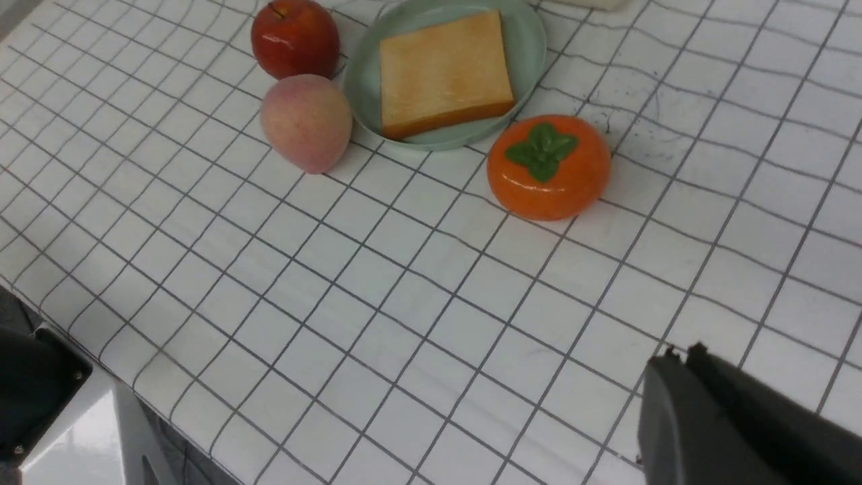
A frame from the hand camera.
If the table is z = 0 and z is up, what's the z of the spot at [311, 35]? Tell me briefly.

The spot at [311, 35] is 60 millimeters above the table.

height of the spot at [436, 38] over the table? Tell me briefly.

The spot at [436, 38] is 35 millimeters above the table.

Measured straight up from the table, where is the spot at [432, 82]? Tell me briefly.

Measured up from the table, the spot at [432, 82] is at 35 millimeters.

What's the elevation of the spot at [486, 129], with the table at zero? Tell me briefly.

Measured up from the table, the spot at [486, 129] is at 15 millimeters.

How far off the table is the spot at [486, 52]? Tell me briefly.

Measured up from the table, the spot at [486, 52] is at 36 millimeters.

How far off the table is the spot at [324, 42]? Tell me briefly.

The spot at [324, 42] is 46 millimeters above the table.

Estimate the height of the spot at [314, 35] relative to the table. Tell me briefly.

Relative to the table, the height of the spot at [314, 35] is 58 millimeters.

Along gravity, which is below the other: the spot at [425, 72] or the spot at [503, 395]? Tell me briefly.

Of the spot at [425, 72] and the spot at [503, 395], the spot at [503, 395] is lower.

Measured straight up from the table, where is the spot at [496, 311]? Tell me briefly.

Relative to the table, the height of the spot at [496, 311] is 0 millimeters.

